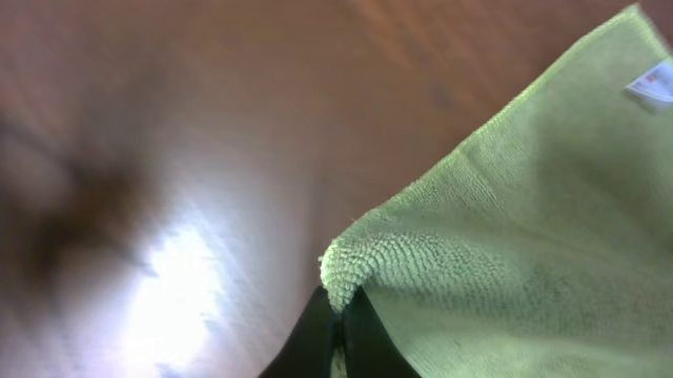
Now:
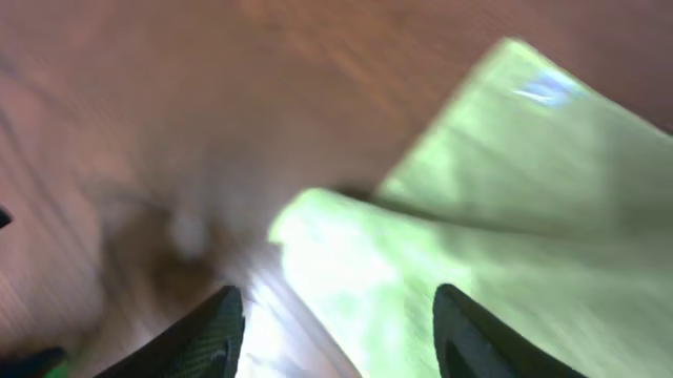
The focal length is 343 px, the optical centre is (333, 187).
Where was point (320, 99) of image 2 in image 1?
[319, 33]
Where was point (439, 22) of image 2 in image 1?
out of view
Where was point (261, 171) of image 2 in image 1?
[222, 122]
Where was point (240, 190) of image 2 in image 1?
[189, 144]
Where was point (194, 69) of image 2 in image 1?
out of view
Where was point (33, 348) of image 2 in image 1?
out of view
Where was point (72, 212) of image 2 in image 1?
out of view
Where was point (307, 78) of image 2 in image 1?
out of view
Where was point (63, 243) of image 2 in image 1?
out of view
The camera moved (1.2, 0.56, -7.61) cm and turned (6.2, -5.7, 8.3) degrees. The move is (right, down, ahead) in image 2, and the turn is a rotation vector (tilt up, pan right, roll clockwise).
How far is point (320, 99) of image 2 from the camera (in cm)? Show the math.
In image 1: (319, 33)
Lens distortion: small
Corrected for the turn = (319, 33) rotated by (-6.2, 5.7, -8.3) degrees = (334, 77)
Shift in y = 77 − 99 = -22 px
Pixels from centre = 77 − 187 = -110 px
Depth = (focal length × move down − pixels from centre × move ahead) ÷ shift = (343 × 0.56 − (-110) × (-7.61)) ÷ (-22) = (192.08 − 837.1) ÷ (-22) = -645.02 ÷ (-22) = 29.3 cm
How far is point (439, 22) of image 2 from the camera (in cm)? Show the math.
In image 1: out of view, so can't triangulate
Estimated depth ≈ 28.2 cm
